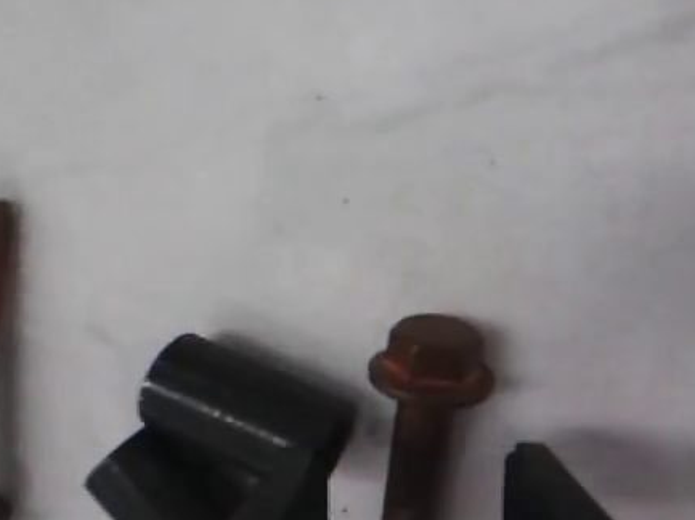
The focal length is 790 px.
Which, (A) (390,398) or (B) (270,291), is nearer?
(A) (390,398)

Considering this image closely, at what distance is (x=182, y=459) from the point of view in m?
0.150

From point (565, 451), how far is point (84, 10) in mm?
120

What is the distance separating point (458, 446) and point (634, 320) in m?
0.038

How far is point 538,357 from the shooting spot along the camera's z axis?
0.132 metres

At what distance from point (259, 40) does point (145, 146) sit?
0.031 metres

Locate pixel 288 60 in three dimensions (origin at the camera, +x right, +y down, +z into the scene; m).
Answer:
(-0.010, -0.036, 0.142)

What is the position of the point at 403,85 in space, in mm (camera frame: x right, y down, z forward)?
(10, -30, 134)

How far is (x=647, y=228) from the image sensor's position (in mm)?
123

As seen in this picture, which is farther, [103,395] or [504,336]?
[103,395]

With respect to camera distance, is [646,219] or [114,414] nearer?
[646,219]

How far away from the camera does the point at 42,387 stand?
0.560 ft

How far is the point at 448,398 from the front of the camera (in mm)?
124

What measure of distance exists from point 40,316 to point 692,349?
4.97 inches

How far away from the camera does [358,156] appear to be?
0.456ft

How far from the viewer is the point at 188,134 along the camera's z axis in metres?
0.151

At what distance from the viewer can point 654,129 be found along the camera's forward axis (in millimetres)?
121

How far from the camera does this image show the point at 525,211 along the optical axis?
13.0 centimetres

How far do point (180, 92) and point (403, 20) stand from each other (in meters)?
0.045

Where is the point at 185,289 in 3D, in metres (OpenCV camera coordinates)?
(-0.031, 0.006, 0.155)
